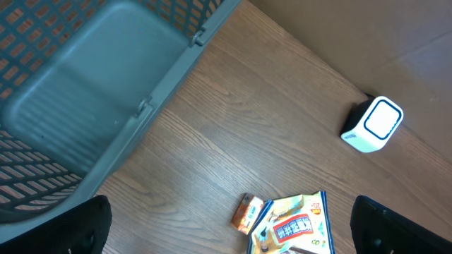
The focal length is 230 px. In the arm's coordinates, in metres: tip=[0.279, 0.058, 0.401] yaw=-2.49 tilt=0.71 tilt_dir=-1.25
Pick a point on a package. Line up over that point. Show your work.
Package: at (291, 231)
Where the gripper would land: (174, 182)
Error right in the picture ≈ 0.242 m
Error up in the picture ≈ -0.099 m
Picture right, in the arm's axes = (cos(yaw), sin(yaw)) = (cos(-2.49), sin(-2.49)) = (-0.795, -0.606)
Picture up, in the arm's axes = (-sin(yaw), cos(yaw)) = (0.606, -0.795)
Move = error right · picture right + error up · picture up = 0.242 · (-0.795, -0.606) + (-0.099) · (0.606, -0.795) = (-0.252, -0.068) m
Target = tip + move = (0.279, 0.058) + (-0.252, -0.068) = (0.027, -0.010) m
Distance to move = √((-0.252)² + (-0.068)²) = 0.261 m
Lined up before moving (within 0.02 m)? 0.261 ≥ 0.02, so no
